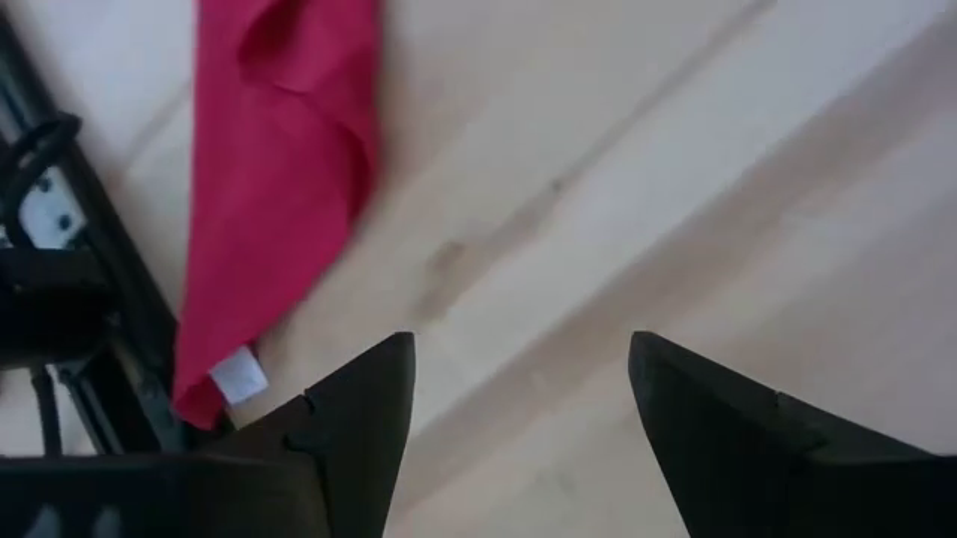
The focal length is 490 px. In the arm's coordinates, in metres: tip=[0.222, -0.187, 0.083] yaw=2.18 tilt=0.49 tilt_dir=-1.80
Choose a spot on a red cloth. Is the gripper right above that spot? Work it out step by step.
Red cloth: pixel (287, 62)
Going straight down, the gripper lands at: (586, 320)
Offset right in the image ≈ -0.136 m
Offset up in the image ≈ 0.121 m
Image right, in the arm's axes = (cos(yaw), sin(yaw)) = (cos(2.18), sin(2.18)) = (-0.572, 0.820)
Image up, in the arm's axes = (-sin(yaw), cos(yaw)) = (-0.820, -0.572)
Move = offset right × image right + offset up × image up = -0.136 × (-0.572, 0.820) + 0.121 × (-0.820, -0.572) = (-0.021, -0.181) m
Goal = tip + move = (0.222, -0.187) + (-0.021, -0.181) = (0.201, -0.368) m
Distance to move = √((-0.021)² + (-0.181)²) = 0.182 m
Lined up (within 0.02 m)? 0.182 ≥ 0.02, so no
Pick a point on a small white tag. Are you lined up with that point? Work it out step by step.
Small white tag: pixel (237, 374)
Going straight down, the gripper lands at: (586, 320)
Offset right in the image ≈ -0.189 m
Offset up in the image ≈ -0.034 m
Image right, in the arm's axes = (cos(yaw), sin(yaw)) = (cos(2.18), sin(2.18)) = (-0.572, 0.820)
Image up, in the arm's axes = (-sin(yaw), cos(yaw)) = (-0.820, -0.572)
Move = offset right × image right + offset up × image up = -0.189 × (-0.572, 0.820) + (-0.034) × (-0.820, -0.572) = (0.136, -0.136) m
Goal = tip + move = (0.222, -0.187) + (0.136, -0.136) = (0.358, -0.323) m
Distance to move = √(0.136² + (-0.136)²) = 0.192 m
Lined up (within 0.02 m)? 0.192 ≥ 0.02, so no
